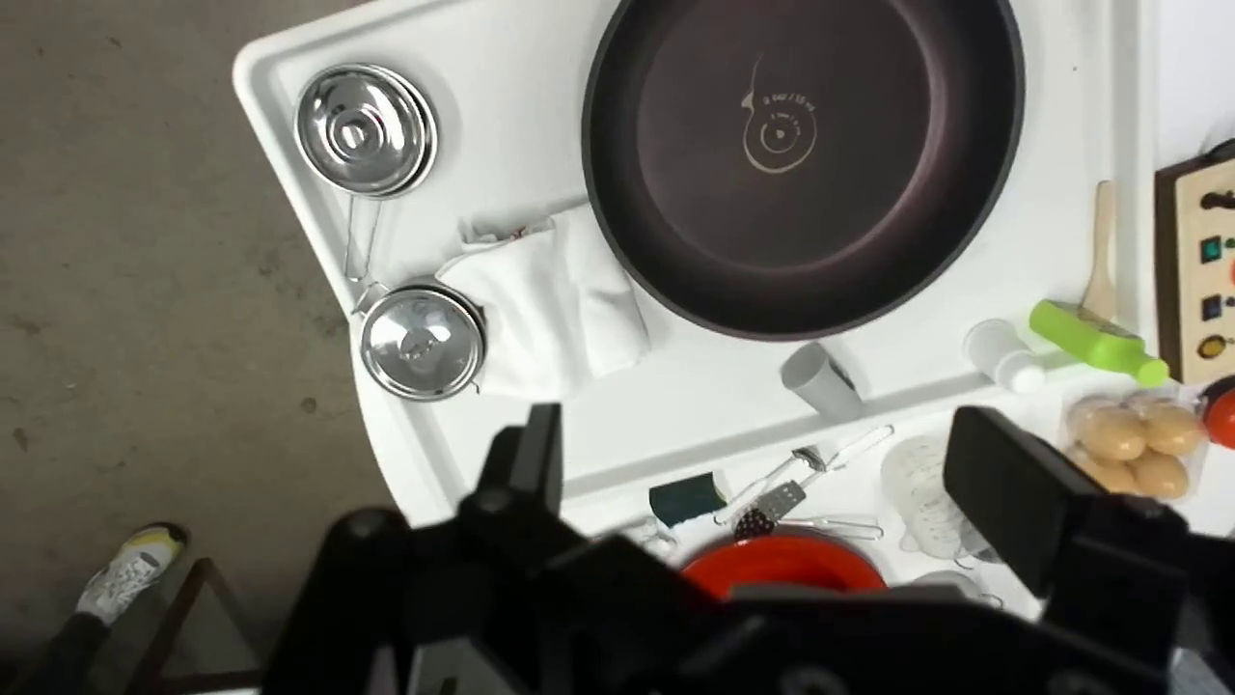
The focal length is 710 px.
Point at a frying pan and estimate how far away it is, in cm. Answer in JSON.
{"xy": [804, 122], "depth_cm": 54.8}
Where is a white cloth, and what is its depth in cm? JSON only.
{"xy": [546, 281], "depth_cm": 56.5}
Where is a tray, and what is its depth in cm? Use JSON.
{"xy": [697, 413], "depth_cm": 66.0}
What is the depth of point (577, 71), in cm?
53.8
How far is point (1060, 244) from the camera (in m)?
0.59
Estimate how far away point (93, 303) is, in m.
1.40
